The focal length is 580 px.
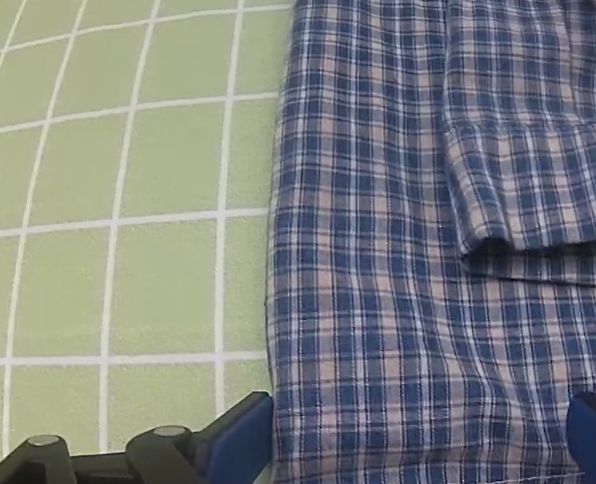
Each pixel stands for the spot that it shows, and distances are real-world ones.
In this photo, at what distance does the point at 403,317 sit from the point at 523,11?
12.2cm

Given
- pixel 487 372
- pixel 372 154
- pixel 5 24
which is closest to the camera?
pixel 487 372

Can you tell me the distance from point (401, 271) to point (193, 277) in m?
0.061

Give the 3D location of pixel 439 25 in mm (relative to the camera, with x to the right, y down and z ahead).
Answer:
(48, -79, 194)

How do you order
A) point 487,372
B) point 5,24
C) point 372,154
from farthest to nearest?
point 5,24 → point 372,154 → point 487,372

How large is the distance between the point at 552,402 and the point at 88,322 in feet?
0.458

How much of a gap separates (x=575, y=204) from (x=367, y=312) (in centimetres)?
7.4

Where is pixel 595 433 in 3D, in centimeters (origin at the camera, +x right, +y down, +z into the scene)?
(5.9, 3.9, 10.1)

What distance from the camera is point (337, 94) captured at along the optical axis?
0.592 feet

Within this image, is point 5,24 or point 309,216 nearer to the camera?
point 309,216

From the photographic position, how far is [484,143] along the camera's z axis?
173mm

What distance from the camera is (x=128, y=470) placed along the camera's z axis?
87 millimetres

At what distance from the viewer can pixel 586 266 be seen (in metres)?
0.162

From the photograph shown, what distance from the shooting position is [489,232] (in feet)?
0.522

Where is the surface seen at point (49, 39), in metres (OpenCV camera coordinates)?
(-0.111, -0.085, 0.222)

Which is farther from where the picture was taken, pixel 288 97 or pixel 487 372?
pixel 288 97

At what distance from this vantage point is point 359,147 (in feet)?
0.576

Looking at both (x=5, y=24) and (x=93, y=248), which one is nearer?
(x=93, y=248)

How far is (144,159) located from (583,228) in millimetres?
143

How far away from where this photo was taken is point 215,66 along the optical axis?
0.203 metres

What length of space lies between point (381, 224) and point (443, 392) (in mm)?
53

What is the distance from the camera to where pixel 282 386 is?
0.147 m

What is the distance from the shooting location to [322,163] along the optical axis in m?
0.171
